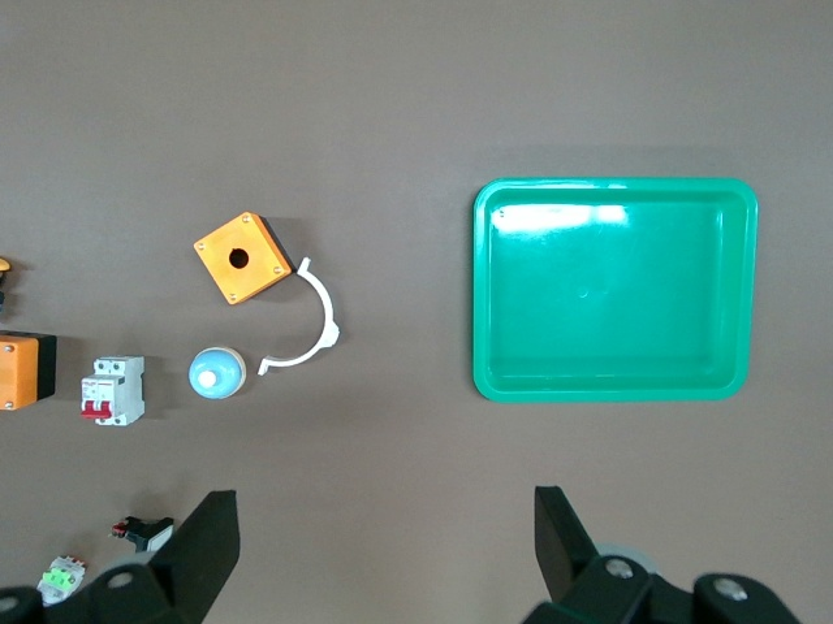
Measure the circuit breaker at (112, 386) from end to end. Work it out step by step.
Actual size ≈ 7.7 cm
Edge pixels: (112, 356), (112, 424)
Size in pixels = 424 - 356 = 68 px
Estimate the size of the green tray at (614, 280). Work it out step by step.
Actual size ≈ 32.9 cm
Edge pixels: (474, 289), (752, 289)
Size in pixels = 752 - 474 = 278 px
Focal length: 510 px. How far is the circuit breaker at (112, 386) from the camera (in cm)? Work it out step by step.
Depth = focal length · actual size / size in pixels = 510 · 7.7 / 68 = 57.8 cm
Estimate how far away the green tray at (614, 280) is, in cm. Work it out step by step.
Depth = focal length · actual size / size in pixels = 510 · 32.9 / 278 = 60.4 cm
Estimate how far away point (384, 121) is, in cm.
59.3
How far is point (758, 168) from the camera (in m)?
0.601
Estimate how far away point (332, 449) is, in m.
0.634
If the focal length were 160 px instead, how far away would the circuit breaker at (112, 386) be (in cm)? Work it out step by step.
Depth = focal length · actual size / size in pixels = 160 · 7.7 / 68 = 18.1 cm
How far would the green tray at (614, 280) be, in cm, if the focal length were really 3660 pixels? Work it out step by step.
Depth = focal length · actual size / size in pixels = 3660 · 32.9 / 278 = 433.1 cm
